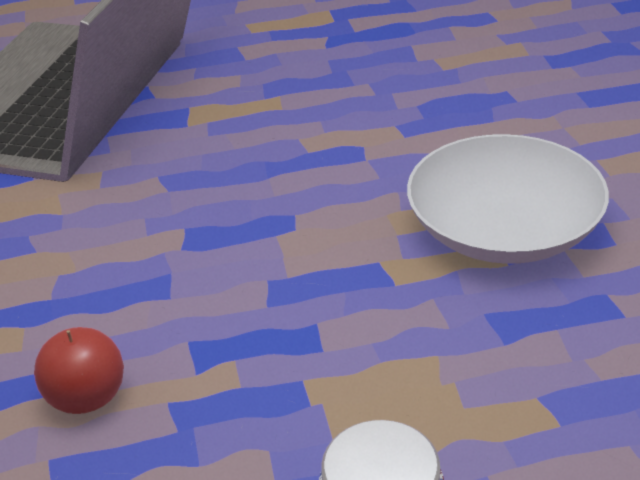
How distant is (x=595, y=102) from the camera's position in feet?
3.625

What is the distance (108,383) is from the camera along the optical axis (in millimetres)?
772

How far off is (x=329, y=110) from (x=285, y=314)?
32.5 cm

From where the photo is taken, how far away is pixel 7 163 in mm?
1056

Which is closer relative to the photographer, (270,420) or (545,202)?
(270,420)

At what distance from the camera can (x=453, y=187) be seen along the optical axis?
975mm

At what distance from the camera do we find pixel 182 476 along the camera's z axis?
745mm

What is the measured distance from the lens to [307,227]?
964mm

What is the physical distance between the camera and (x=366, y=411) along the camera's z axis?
78.3 centimetres

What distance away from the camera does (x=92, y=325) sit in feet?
2.873

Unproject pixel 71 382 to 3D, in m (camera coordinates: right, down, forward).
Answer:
(-0.182, 0.104, 0.759)

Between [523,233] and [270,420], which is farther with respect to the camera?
[523,233]

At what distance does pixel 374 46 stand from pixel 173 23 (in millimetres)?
237

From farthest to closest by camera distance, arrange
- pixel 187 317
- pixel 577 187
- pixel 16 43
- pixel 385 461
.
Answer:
pixel 16 43 > pixel 577 187 > pixel 187 317 > pixel 385 461

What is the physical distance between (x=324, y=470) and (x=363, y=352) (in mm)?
240

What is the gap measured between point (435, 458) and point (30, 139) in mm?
658

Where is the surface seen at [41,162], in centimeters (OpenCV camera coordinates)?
(-28.3, -7.9, 105.4)
